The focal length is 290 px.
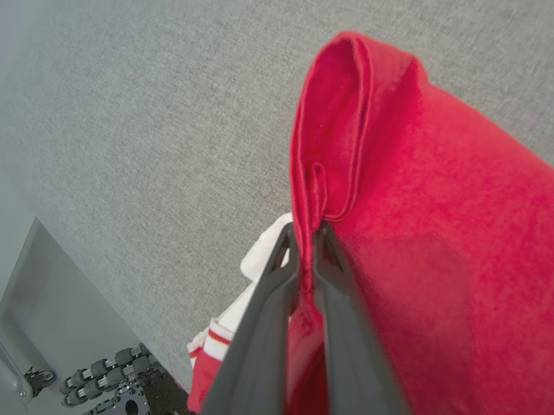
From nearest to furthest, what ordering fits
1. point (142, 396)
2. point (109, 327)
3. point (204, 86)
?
point (204, 86) < point (142, 396) < point (109, 327)

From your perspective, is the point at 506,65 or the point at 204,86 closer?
the point at 506,65

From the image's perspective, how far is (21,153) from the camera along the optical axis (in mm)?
272

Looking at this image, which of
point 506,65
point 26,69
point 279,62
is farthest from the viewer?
point 26,69

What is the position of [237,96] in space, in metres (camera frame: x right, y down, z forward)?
(-0.023, -0.064, 0.164)

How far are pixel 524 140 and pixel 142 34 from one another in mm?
242

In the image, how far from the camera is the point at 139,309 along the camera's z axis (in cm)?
19.8

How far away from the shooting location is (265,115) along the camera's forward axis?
15.5 centimetres

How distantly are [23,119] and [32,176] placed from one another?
0.06 meters

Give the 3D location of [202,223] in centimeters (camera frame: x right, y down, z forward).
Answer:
(-4.3, 0.9, 16.7)

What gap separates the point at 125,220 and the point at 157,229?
32 millimetres

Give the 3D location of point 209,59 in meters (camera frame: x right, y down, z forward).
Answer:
(-0.042, -0.092, 0.177)

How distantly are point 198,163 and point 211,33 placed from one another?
0.08 meters

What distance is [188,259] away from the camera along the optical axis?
0.17m

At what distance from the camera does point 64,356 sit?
0.67 meters

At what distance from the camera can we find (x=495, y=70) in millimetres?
112

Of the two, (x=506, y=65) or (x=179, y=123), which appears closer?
(x=506, y=65)

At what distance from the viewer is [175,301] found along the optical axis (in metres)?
0.18

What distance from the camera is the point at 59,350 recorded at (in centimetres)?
67.3

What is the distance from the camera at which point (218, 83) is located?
17.1 cm

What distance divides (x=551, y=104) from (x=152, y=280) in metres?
0.23

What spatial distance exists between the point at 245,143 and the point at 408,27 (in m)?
0.10

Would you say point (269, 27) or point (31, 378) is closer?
point (269, 27)
